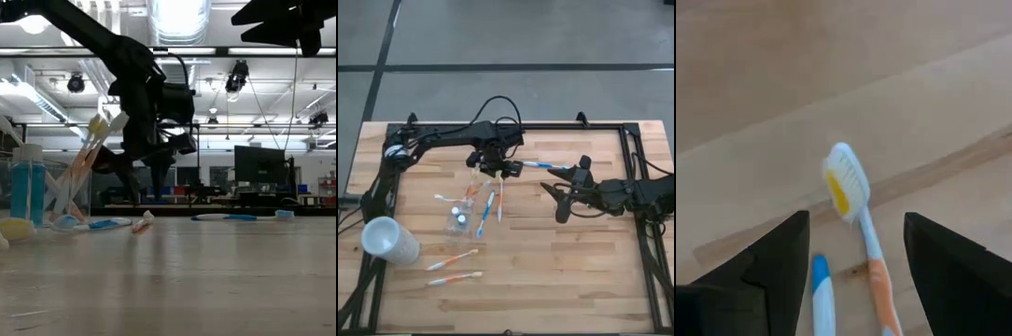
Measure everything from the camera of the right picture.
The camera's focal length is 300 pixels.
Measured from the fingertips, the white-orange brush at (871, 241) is 46 mm away.
